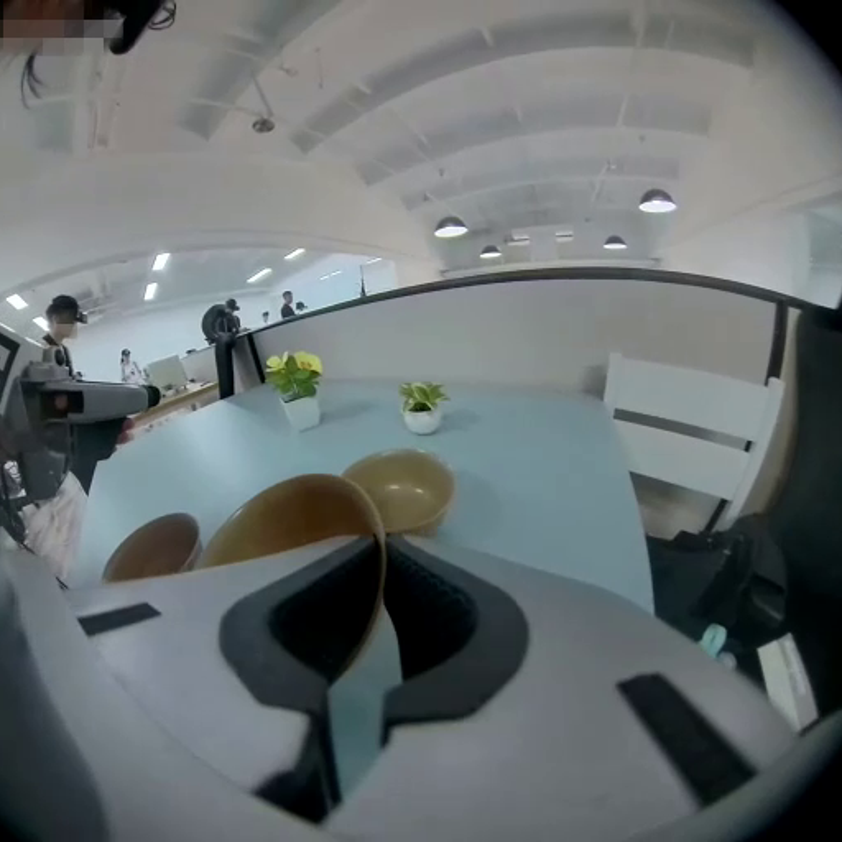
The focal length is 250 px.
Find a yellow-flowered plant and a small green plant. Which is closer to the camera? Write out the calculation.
Yellow-flowered plant: at (295, 372), depth ~ 43.9 cm
Small green plant: at (420, 395), depth ~ 37.7 cm
Comparison: 37.7 < 43.9
Closer: small green plant
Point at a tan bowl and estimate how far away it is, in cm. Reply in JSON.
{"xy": [408, 487], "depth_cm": 26.4}
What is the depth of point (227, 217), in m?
2.200
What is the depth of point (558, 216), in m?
3.379
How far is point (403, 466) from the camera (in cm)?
27.1
